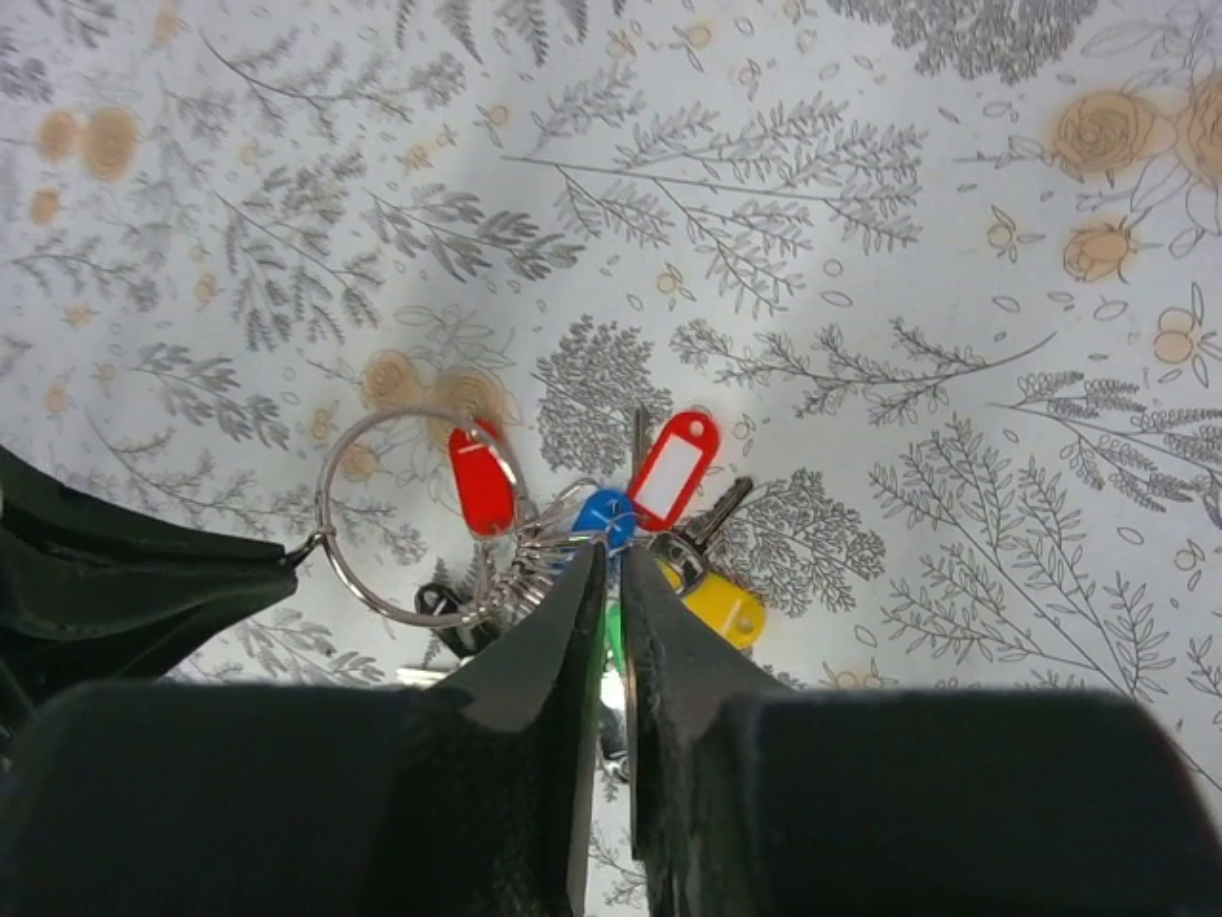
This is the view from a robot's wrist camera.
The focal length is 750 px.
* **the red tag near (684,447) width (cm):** 2
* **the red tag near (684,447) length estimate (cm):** 5
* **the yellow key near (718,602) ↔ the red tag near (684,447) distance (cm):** 6
